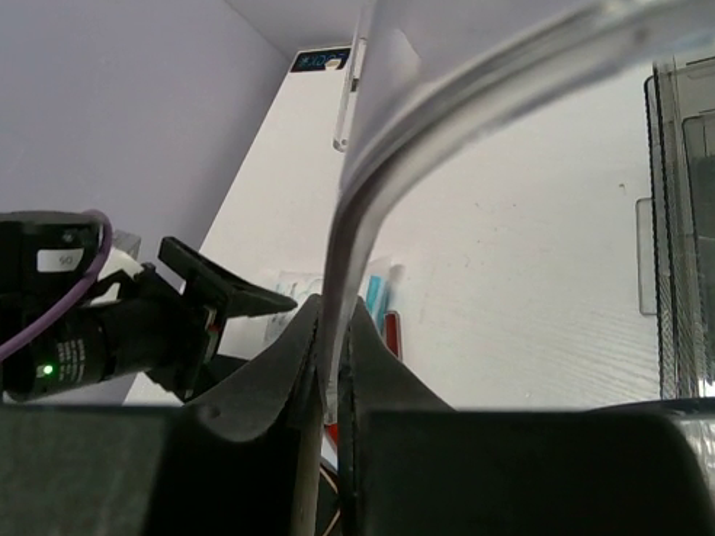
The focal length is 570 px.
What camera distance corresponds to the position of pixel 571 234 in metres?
0.455

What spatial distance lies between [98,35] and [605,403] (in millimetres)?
658

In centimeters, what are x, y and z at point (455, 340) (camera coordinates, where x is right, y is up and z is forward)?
(8.2, -6.1, 48.1)

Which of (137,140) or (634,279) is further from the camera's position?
(137,140)

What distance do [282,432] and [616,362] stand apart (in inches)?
14.97

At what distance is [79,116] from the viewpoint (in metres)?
0.662

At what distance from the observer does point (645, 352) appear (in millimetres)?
388

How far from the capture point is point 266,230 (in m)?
0.697

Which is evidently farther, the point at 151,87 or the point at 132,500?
the point at 151,87

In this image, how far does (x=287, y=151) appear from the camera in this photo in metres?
0.732

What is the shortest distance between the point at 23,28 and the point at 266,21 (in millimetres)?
301

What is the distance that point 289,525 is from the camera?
0.077 metres

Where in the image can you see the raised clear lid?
(375,167)

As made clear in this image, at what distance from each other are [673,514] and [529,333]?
1.414ft

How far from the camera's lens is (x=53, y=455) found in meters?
0.033

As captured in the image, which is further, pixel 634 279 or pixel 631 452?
pixel 634 279

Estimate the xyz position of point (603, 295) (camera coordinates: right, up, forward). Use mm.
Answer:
(183, -20, 420)

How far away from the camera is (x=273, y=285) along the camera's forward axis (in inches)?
25.42
